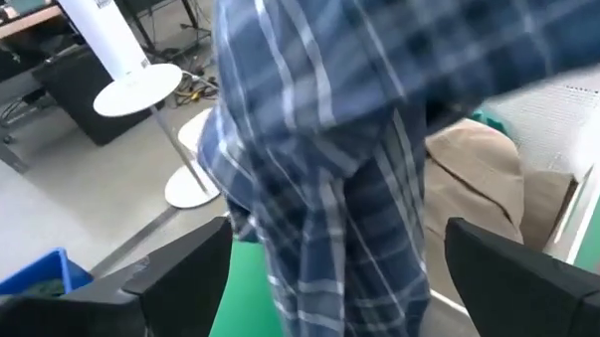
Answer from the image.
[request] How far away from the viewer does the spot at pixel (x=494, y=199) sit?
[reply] 24.7 cm
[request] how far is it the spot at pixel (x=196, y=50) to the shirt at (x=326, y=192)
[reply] 353.2 cm
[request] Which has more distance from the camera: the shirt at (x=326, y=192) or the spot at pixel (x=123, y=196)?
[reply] The spot at pixel (x=123, y=196)
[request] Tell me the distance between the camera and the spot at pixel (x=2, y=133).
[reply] 249.1 cm
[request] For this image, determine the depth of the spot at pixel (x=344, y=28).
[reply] 10.8 cm
